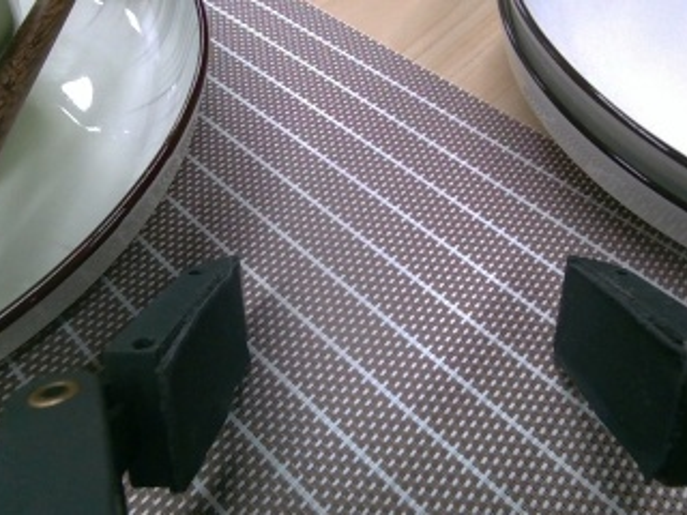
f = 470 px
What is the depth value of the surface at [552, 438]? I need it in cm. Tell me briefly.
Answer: In this image, the depth of the surface at [552, 438] is roughly 9.5 cm.
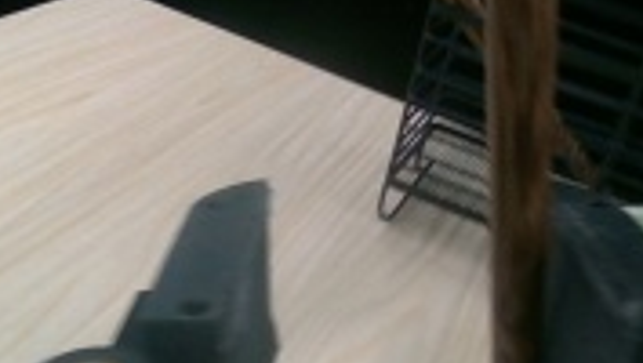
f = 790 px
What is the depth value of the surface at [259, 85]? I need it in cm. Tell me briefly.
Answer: In this image, the depth of the surface at [259, 85] is roughly 53.9 cm.
